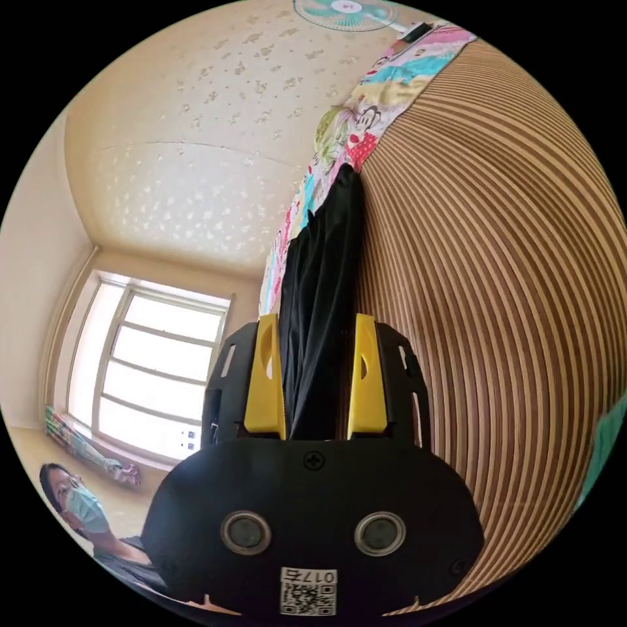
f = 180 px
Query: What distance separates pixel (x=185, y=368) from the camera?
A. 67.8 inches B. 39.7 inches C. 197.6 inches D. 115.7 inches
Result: A.
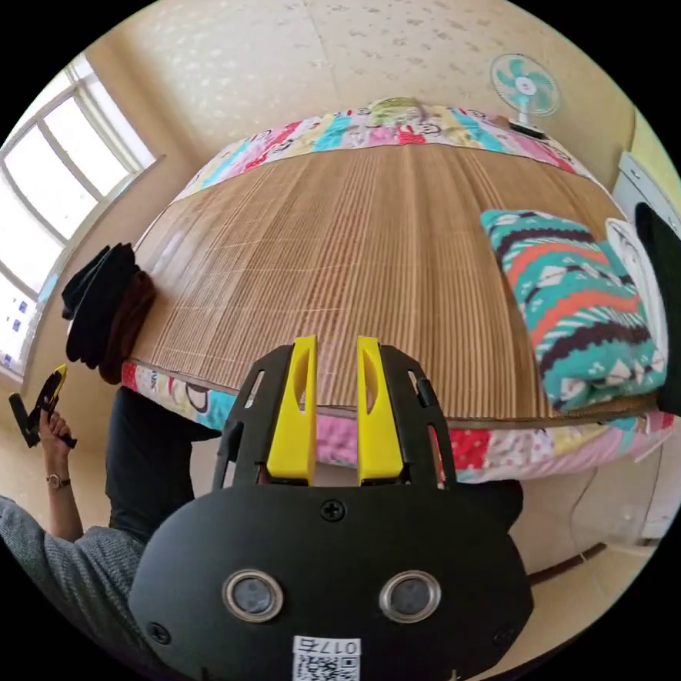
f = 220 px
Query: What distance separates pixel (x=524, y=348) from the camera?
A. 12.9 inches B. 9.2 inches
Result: B.
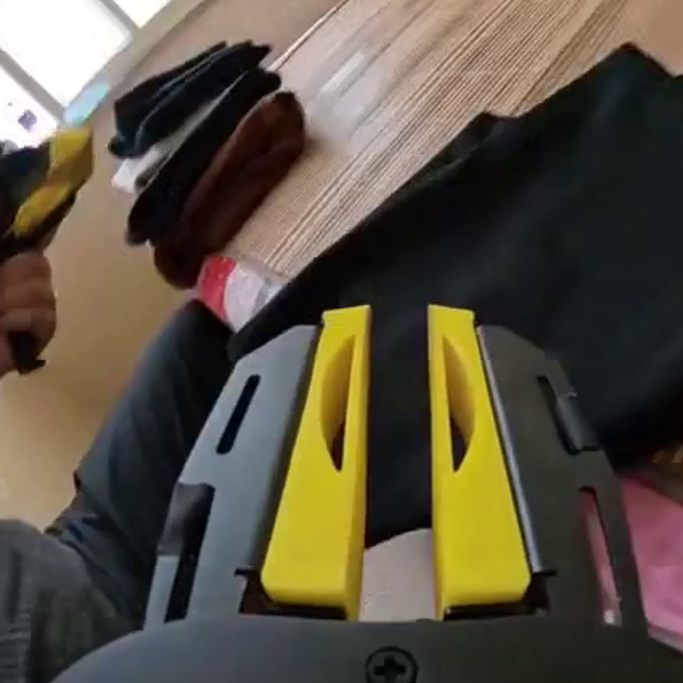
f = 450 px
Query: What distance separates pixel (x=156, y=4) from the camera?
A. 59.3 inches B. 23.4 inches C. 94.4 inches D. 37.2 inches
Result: A.
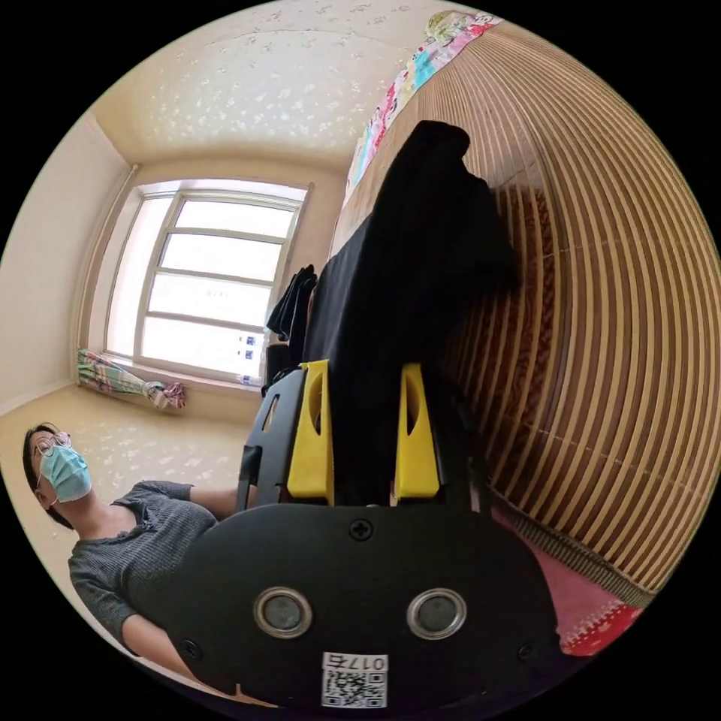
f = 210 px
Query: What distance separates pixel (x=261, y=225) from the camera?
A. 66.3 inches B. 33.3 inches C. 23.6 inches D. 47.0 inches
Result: A.
